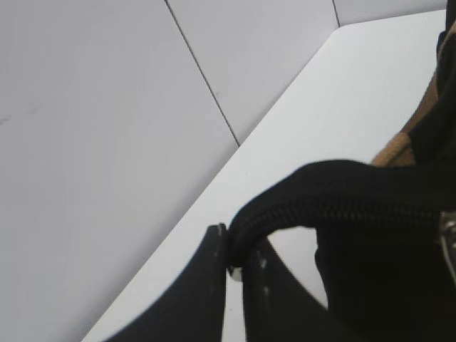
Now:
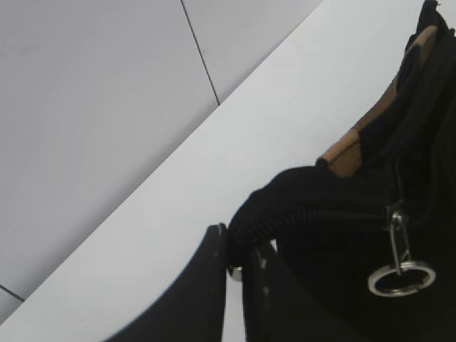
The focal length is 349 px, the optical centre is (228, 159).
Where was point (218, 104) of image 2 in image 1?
[238, 145]
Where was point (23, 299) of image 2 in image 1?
out of view
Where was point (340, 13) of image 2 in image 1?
[352, 41]
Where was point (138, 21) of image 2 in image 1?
[144, 67]
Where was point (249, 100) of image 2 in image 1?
[270, 137]
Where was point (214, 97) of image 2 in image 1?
[233, 139]
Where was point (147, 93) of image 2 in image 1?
[160, 140]
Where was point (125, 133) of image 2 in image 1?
[140, 184]
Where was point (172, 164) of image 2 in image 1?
[194, 213]
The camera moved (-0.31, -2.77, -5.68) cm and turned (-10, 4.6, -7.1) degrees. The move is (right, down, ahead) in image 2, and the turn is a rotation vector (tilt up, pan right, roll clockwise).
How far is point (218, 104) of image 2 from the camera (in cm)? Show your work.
Same point in image 1: (238, 145)
Lens distortion: small
Corrected for the turn = (238, 145) rotated by (10, -4.6, 7.1) degrees = (215, 83)
Parallax in y = 83 - 104 = -21 px
Pixels from centre = 83 - 159 = -76 px
Depth = (focal length * move down - pixels from centre * move ahead) / parallax = (349 * (-2.77) - (-76) * (-5.68)) / (-21) = (-966.73 - 431.68) / (-21) = -1398.41 / (-21) = 66.6 cm
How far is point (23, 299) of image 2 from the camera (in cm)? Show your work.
Same point in image 1: out of view, so can't triangulate
Depth: about 48.0 cm
